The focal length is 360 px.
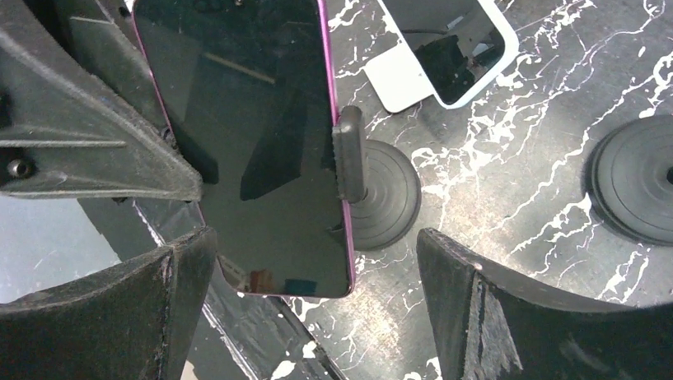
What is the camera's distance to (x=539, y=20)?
354 millimetres

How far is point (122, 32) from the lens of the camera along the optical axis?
0.502 feet

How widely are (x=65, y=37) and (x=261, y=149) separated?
0.339 feet

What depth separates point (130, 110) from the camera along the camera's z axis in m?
0.136

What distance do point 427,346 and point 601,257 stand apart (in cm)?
17.2

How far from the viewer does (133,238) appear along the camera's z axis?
16.75 inches

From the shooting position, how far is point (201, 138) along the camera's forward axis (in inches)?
5.67

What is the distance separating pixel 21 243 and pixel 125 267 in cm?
52.4

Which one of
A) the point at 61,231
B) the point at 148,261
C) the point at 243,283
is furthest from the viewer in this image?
the point at 61,231

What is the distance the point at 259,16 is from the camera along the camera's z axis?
0.116 meters

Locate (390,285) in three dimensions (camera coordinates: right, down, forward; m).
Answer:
(0.053, 0.093, 0.347)

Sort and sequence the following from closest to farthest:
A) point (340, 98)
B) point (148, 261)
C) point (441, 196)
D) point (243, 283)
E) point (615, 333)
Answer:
point (615, 333) → point (148, 261) → point (243, 283) → point (441, 196) → point (340, 98)

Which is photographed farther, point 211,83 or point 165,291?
point 211,83

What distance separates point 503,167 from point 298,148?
26.7 centimetres

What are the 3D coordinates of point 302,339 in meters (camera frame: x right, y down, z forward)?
(-0.035, 0.152, 0.362)

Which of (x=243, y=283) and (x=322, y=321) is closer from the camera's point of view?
(x=243, y=283)

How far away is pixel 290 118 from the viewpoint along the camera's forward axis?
132mm

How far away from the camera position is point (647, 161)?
29.7 cm

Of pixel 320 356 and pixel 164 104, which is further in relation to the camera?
pixel 320 356

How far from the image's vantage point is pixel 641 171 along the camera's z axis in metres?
0.297

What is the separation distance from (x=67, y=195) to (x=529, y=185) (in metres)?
0.346

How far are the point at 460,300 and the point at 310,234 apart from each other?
0.075m

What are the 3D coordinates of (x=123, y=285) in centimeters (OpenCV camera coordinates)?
(-5.1, 2.3, 8.4)
